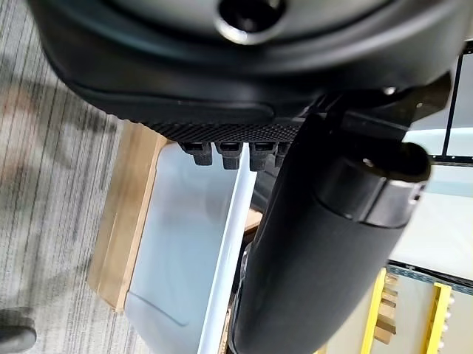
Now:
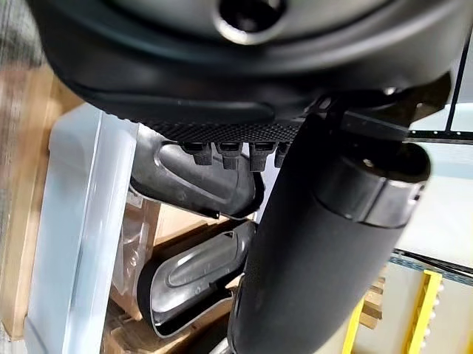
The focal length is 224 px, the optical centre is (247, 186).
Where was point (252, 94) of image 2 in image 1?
on the gripper
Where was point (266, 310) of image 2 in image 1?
on the gripper
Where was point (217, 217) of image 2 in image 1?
hidden
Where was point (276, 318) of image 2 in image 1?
moved
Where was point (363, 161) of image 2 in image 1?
on the gripper
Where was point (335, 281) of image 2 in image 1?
moved
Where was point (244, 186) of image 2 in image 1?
hidden
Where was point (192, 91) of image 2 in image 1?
on the gripper
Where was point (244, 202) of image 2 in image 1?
hidden
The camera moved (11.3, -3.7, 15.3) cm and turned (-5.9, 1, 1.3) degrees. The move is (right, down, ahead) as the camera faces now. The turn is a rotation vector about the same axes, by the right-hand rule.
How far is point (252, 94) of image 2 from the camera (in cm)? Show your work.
Same point in image 1: it moves with the camera, so can't triangulate
Estimated depth ≈ 6.2 cm
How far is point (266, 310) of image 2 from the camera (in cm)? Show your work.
Same point in image 1: it moves with the camera, so can't triangulate
Estimated depth ≈ 9.2 cm
